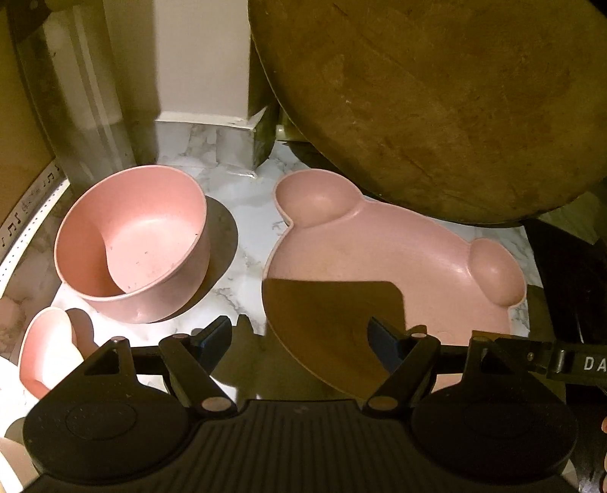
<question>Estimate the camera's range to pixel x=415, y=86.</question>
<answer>That's 17.0 cm.</answer>
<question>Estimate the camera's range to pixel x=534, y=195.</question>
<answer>That's 21.6 cm.</answer>
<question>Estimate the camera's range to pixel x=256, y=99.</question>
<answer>That's 23.4 cm.</answer>
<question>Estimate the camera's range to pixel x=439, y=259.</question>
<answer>That's 23.0 cm.</answer>
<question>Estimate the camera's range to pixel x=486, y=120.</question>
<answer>That's 17.4 cm.</answer>
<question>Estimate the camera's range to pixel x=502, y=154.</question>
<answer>That's 19.4 cm.</answer>
